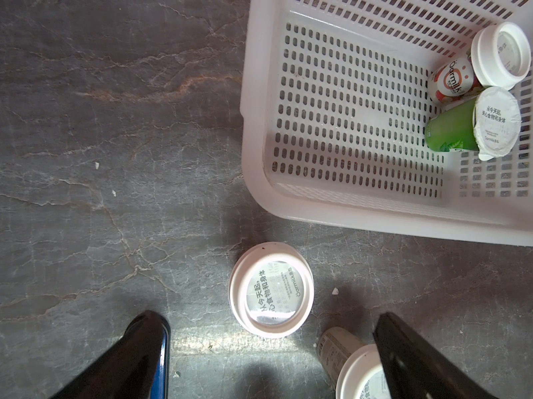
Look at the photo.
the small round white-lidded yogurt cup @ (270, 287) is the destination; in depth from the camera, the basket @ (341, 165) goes closer
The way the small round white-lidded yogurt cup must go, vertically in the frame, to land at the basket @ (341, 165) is up.
